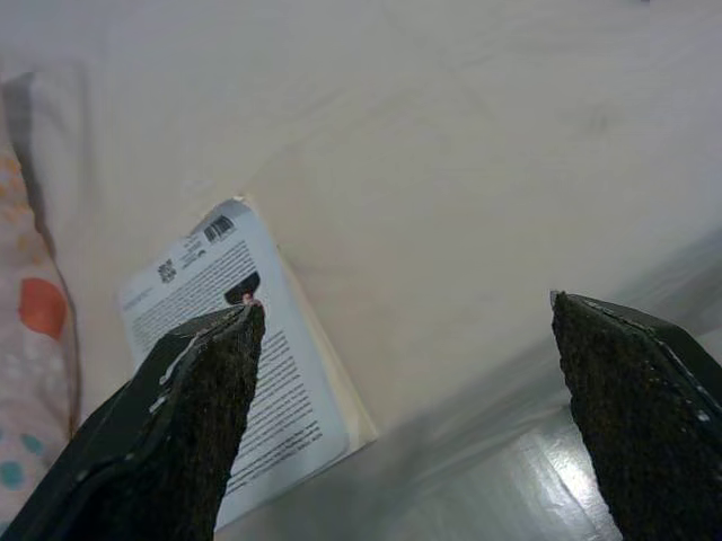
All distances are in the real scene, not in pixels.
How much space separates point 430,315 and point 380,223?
79mm

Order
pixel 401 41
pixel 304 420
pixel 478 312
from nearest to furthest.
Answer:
pixel 304 420 → pixel 478 312 → pixel 401 41

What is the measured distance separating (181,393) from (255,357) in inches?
1.55

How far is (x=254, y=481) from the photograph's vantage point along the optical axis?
0.269 meters

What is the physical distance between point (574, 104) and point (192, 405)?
1.216ft

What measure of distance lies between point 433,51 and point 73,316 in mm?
374

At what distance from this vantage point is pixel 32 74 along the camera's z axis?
0.510 metres

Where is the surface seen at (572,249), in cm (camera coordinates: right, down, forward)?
(14.2, -1.4, 30.9)

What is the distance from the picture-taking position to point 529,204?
0.325m

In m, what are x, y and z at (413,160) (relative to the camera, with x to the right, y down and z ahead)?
(0.039, -0.086, 0.357)

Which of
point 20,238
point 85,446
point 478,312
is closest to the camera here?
point 85,446

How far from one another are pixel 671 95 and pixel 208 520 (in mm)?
406

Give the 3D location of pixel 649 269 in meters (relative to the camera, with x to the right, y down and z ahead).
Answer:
(0.192, 0.000, 0.304)

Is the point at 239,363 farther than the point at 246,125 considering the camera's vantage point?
No

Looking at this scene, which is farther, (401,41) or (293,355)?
(401,41)

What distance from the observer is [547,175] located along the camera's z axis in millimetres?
332

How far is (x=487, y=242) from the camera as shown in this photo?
320mm

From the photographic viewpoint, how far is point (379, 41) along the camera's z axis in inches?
16.52

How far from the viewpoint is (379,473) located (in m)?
0.305

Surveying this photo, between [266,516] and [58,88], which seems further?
[58,88]

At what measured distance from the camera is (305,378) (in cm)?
27.7

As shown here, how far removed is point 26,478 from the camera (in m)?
0.264

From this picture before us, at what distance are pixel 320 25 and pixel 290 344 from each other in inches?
12.92
